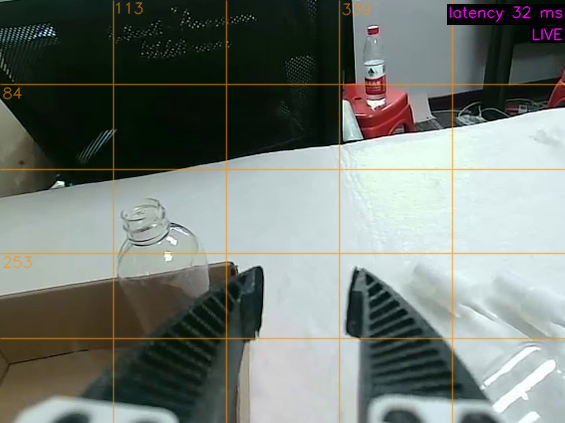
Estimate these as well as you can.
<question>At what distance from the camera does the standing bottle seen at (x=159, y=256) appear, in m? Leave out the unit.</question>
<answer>0.21</answer>
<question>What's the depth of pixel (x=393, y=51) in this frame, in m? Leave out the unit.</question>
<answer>1.68</answer>
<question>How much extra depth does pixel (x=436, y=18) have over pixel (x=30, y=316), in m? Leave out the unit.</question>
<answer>1.34</answer>
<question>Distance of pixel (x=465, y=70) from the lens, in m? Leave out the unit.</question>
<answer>1.75</answer>
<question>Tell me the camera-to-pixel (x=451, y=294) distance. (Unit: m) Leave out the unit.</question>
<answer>0.31</answer>
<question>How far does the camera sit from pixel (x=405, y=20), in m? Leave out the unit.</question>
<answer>1.61</answer>
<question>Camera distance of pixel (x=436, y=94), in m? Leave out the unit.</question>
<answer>1.80</answer>
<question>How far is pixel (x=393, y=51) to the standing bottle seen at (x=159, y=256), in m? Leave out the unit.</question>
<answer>1.66</answer>
